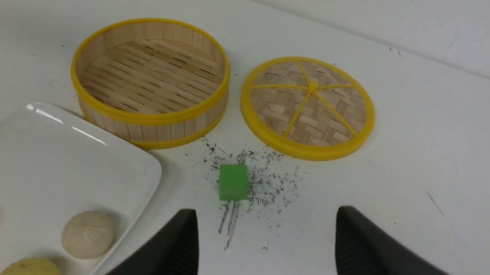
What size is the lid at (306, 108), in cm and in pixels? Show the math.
Real size: about 21.4 cm
Opposite edges: (242, 87), (371, 130)
Size in pixels = sqrt((371 - 242)^2 + (130 - 87)^2) = 136 px
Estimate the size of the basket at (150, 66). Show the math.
Real size: about 20.5 cm
Opposite edges: (73, 83), (228, 83)
Size in pixels = 228 - 73 = 155 px
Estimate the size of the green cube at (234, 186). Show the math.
Real size: about 4.6 cm
Opposite edges: (234, 164), (234, 200)
Size in pixels = 200 - 164 = 36 px
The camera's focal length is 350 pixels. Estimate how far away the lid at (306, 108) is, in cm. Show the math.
Distance = focal length * real size / size in pixels = 350 * 21.4 / 136 = 55.1 cm
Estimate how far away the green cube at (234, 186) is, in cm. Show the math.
Distance = focal length * real size / size in pixels = 350 * 4.6 / 36 = 44.7 cm
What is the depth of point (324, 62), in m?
0.634
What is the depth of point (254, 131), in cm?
52.4
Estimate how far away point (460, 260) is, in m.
0.441
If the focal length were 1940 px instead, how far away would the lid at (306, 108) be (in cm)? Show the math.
Distance = focal length * real size / size in pixels = 1940 * 21.4 / 136 = 305.3 cm
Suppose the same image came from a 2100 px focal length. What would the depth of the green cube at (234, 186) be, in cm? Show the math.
Distance = focal length * real size / size in pixels = 2100 * 4.6 / 36 = 268.3 cm
